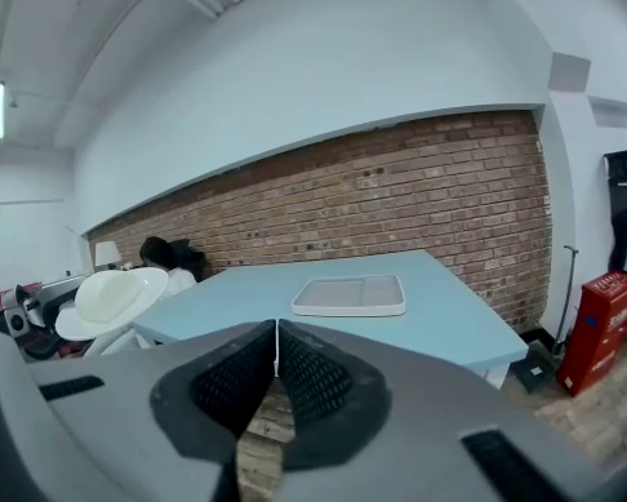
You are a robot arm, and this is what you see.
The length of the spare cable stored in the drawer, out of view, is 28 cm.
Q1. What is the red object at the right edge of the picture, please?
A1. A red box-shaped container

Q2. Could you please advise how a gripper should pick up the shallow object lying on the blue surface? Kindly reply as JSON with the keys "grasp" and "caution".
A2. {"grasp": "Pinch the raised rim at one side and lift slowly", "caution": "Keep it level and avoid squeezing too hard"}

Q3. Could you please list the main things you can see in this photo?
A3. Table, tray, brick wall, white hat, lamp, red box, gripper

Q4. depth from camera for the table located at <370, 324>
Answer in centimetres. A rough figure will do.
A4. approx. 48 centimeters

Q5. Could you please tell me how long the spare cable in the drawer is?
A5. The spare cable in the drawer is 28 cm long.

